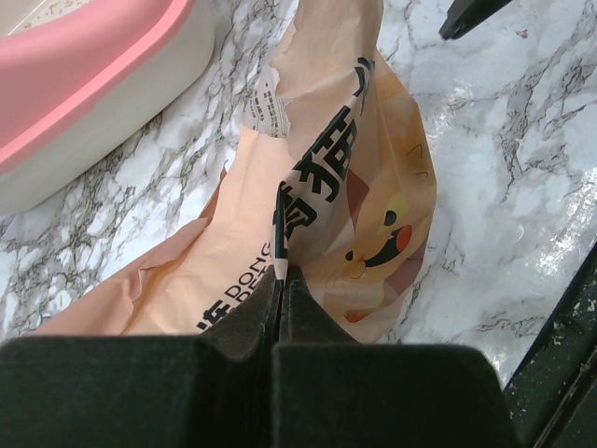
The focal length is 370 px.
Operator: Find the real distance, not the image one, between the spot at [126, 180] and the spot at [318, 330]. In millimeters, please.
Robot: Taking depth into account, the spot at [126, 180] and the spot at [318, 330] are 338 mm apart.
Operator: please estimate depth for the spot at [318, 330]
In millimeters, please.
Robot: The distance between the lens and the spot at [318, 330] is 83 mm.
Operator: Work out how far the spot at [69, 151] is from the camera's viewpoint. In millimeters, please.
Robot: The distance between the camera and the spot at [69, 151] comes out to 323 mm.
